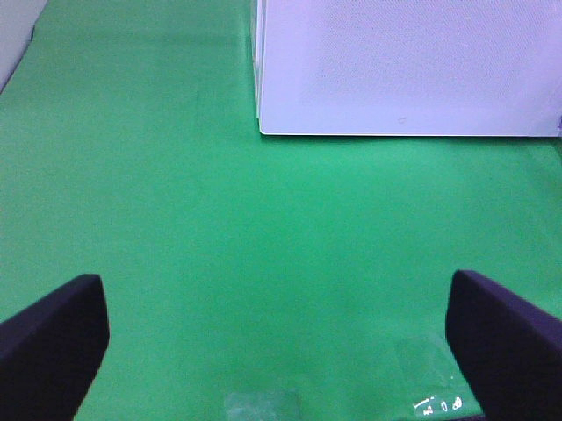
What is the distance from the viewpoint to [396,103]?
19.29 inches

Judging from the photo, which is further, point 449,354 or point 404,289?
point 404,289

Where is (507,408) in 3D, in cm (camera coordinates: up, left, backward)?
(-4.7, -5.0, -9.5)

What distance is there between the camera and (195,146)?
522 mm

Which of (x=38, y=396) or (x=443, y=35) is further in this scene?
(x=443, y=35)

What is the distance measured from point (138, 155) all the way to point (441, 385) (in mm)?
389

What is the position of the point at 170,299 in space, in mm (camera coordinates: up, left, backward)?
(-97, 97, -389)

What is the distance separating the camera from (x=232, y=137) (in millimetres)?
535

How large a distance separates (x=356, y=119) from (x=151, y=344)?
1.053ft

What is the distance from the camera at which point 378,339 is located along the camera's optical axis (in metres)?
0.368

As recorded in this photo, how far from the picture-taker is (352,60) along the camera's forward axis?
1.461 ft

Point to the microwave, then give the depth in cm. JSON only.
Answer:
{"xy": [404, 61], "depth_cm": 45.1}

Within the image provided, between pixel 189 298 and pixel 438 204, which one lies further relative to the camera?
pixel 438 204

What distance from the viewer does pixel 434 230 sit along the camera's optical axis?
0.447 m

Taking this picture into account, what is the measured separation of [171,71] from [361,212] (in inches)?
13.86

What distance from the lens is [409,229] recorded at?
1.463ft

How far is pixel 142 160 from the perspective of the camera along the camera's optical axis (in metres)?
0.505

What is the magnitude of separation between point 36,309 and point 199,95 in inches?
20.57
